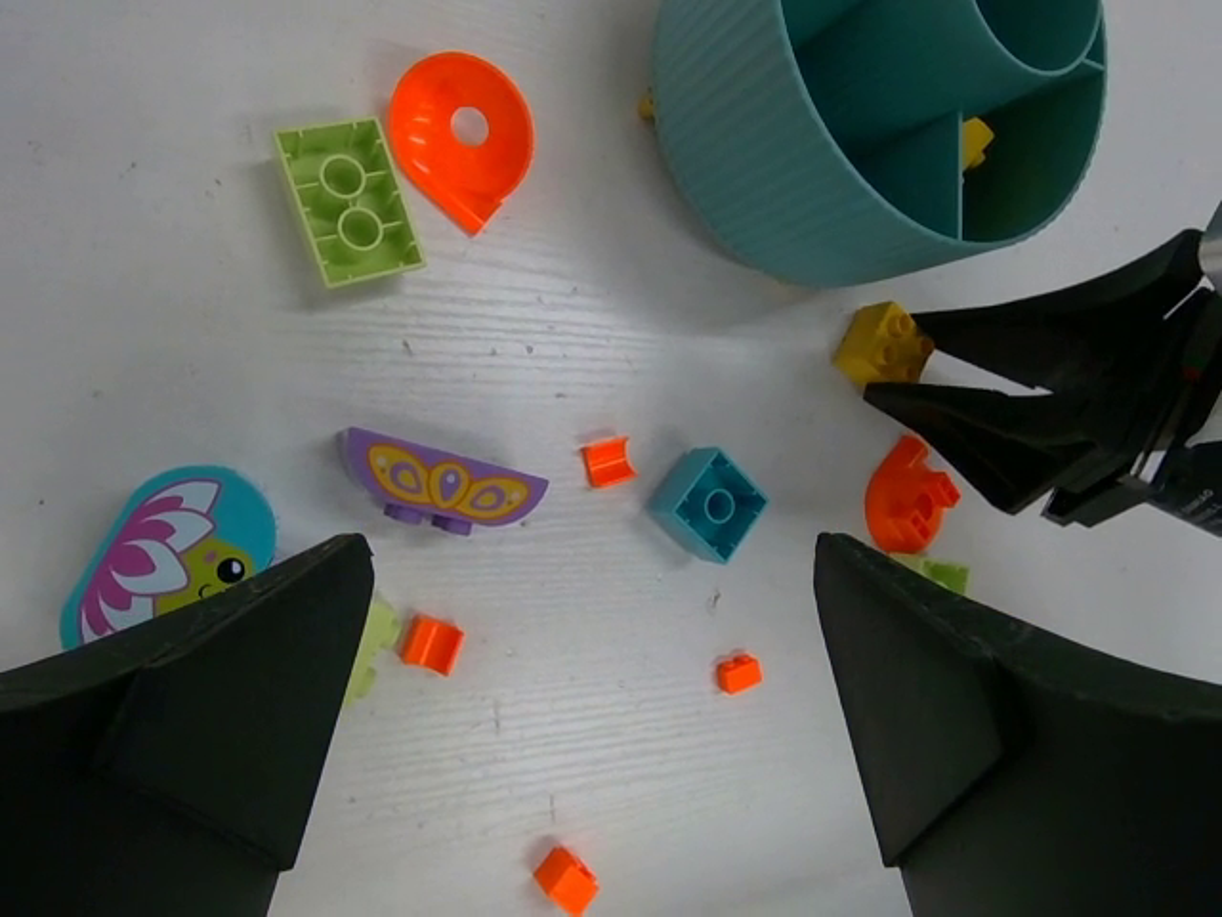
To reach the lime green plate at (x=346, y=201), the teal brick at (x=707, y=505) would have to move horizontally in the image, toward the left.
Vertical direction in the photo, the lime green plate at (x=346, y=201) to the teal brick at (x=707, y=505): down.
